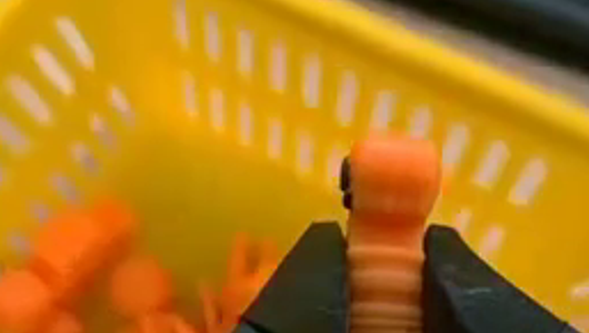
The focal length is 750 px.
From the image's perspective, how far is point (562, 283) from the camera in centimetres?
13.3

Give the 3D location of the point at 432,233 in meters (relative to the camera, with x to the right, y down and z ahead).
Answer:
(0.019, 0.009, 0.103)

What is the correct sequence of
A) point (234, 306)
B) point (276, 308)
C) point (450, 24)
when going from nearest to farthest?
1. point (276, 308)
2. point (234, 306)
3. point (450, 24)

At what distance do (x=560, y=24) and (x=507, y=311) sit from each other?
109 mm

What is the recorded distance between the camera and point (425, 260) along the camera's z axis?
96 mm

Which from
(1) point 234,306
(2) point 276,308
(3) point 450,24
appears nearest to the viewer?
(2) point 276,308

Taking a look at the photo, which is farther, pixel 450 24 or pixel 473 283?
pixel 450 24

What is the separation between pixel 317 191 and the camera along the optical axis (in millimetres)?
165

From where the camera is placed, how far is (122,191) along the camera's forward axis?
167 millimetres

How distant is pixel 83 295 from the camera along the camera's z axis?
0.153 m

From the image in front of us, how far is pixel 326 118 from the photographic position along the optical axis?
146 millimetres

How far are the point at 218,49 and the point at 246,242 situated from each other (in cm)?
4.0

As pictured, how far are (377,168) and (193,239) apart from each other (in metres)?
0.074

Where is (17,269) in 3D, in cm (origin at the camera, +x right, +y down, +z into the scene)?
(-5.3, 2.0, 14.5)

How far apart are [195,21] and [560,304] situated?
8.4 centimetres

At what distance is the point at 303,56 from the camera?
0.437 feet

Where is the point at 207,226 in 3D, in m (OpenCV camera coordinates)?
(-0.019, 0.013, 0.164)

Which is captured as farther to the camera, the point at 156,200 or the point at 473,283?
the point at 156,200

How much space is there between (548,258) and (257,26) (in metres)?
0.068

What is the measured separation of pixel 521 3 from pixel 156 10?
8.3 centimetres

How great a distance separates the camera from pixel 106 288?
157mm

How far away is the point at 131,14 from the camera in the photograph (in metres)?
0.145
